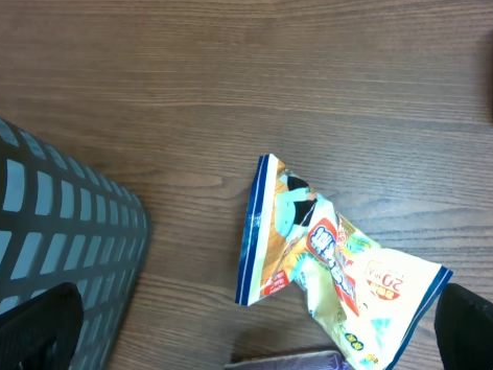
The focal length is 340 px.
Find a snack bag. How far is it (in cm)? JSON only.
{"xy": [373, 286], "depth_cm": 31.6}
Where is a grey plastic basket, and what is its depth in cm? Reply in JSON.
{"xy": [32, 225], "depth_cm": 18.4}
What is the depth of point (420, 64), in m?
0.389
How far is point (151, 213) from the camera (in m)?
0.403
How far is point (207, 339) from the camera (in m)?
0.368
